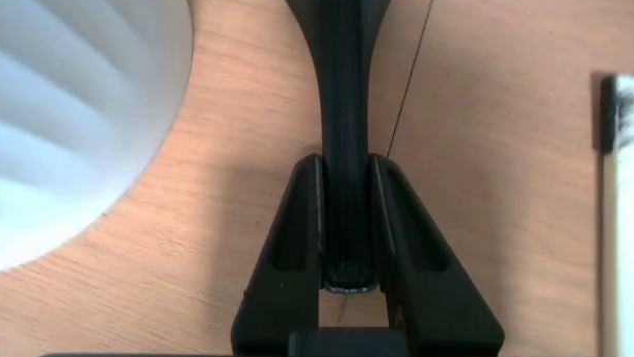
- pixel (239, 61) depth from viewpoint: 161 mm
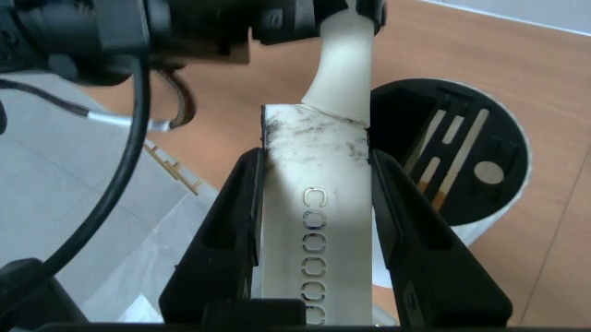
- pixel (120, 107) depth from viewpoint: 682 mm
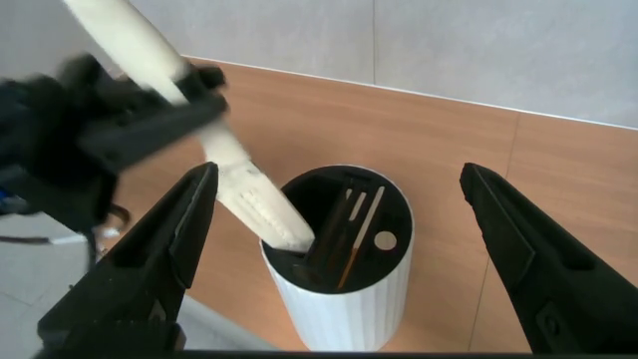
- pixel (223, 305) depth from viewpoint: 487 mm
